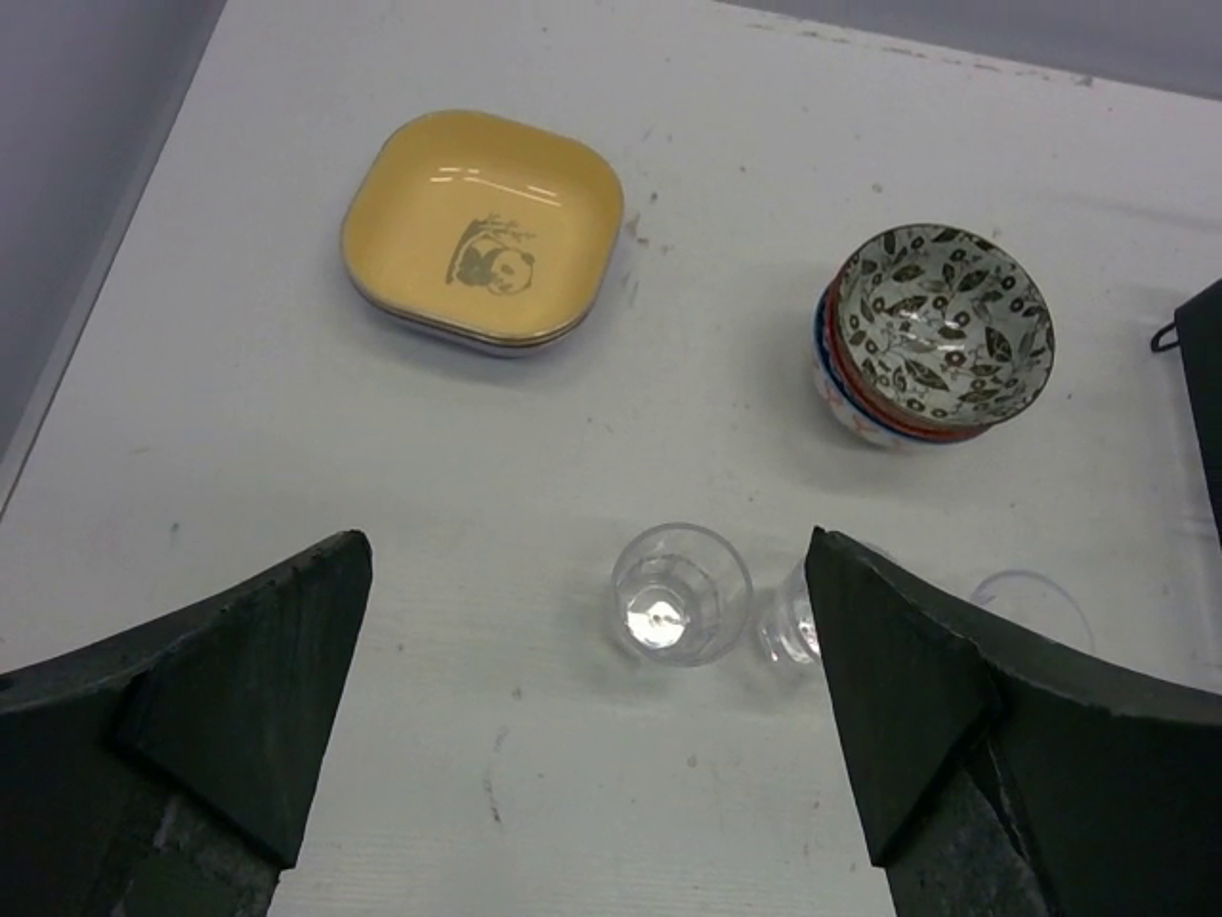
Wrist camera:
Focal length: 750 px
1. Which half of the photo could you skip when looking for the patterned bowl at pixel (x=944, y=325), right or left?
left
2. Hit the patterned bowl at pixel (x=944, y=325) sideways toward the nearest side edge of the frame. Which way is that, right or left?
right
